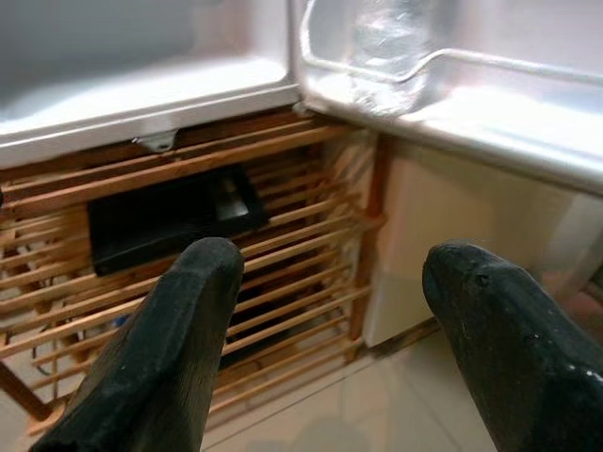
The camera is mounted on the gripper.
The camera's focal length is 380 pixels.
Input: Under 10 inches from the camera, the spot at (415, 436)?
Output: No
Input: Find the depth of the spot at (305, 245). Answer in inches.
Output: 24.2 inches
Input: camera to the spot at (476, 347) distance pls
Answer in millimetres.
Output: 79 millimetres
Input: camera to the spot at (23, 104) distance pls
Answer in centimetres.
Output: 43.1 centimetres
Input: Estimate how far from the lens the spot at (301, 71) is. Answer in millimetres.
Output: 454 millimetres
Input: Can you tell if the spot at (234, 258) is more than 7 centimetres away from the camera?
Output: Yes
